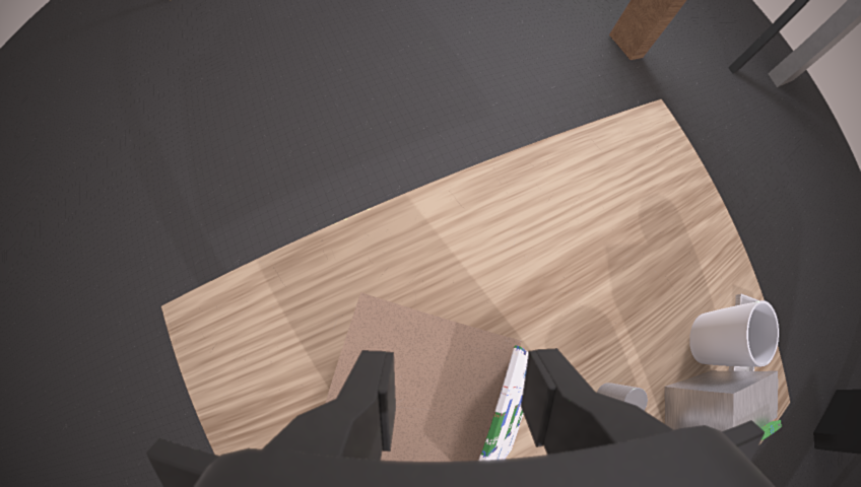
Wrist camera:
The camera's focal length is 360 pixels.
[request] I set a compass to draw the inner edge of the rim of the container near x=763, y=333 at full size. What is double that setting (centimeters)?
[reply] Around 6.4 cm
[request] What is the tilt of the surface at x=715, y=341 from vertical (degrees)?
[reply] Around 2 deg
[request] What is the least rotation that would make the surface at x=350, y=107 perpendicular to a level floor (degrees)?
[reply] Around 90 deg
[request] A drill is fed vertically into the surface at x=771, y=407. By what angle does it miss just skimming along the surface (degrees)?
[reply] Around 90 deg
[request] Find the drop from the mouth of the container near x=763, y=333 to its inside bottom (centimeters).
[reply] Around 8.7 cm
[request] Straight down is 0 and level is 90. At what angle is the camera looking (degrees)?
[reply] Around 15 deg
